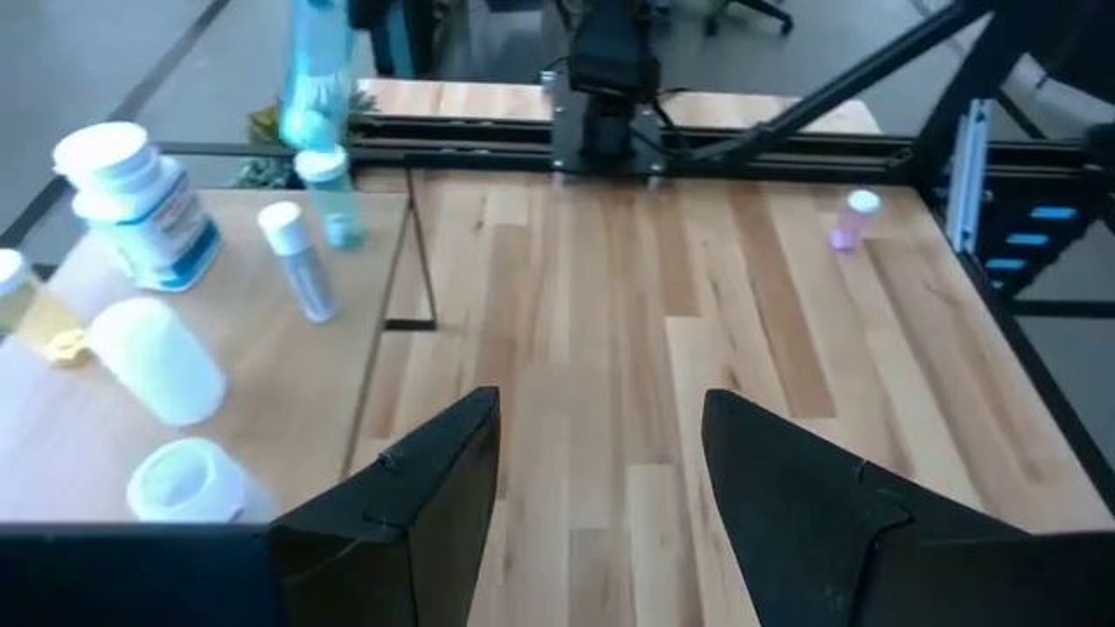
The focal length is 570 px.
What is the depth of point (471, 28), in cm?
236.2
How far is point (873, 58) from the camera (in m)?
0.54
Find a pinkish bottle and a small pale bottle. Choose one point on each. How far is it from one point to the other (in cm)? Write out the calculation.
Pinkish bottle: at (861, 208), depth ~ 53.5 cm
Small pale bottle: at (40, 323), depth ~ 27.5 cm
Offset across the image ~ 55.3 cm
Depth offset = 53.5 - 27.5 = 26.0 cm
Total distance = sqrt(offset across the image**2 + depth offset**2) = sqrt(55.3**2 + 26.0**2) = 61.1 cm
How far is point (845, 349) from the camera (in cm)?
50.2
